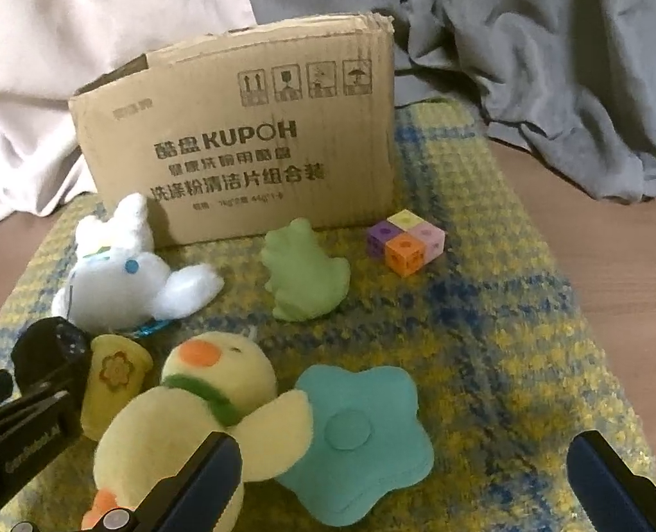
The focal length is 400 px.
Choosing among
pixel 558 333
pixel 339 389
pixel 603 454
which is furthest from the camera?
pixel 558 333

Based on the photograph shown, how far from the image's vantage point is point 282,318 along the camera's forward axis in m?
0.244

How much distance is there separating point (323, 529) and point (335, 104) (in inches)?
9.26

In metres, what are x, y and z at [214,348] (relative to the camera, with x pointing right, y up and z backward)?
(-0.053, -0.036, -0.173)

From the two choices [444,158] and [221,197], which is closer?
[221,197]

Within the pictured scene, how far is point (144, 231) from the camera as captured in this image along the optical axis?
0.268 m

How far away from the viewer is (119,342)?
0.206 meters

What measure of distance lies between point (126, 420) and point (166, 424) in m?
0.021

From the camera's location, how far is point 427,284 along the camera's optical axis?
252mm

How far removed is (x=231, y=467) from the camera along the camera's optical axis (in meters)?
0.097

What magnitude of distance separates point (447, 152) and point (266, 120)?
0.225m

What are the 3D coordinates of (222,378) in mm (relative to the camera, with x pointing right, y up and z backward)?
(-47, -47, -164)

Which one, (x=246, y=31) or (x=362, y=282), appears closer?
(x=362, y=282)

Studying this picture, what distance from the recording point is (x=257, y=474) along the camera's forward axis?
0.440ft

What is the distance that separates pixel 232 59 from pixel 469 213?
21.6 centimetres

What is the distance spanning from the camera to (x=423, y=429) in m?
0.161

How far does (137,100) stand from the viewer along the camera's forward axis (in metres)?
0.229

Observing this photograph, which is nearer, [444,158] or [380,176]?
[380,176]

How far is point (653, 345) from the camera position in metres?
0.194

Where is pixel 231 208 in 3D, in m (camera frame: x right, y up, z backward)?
(-0.074, 0.044, -0.293)

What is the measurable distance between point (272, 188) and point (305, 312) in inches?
3.89

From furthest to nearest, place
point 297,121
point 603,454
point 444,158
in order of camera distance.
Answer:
point 444,158, point 297,121, point 603,454

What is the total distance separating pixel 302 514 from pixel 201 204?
22.4 centimetres
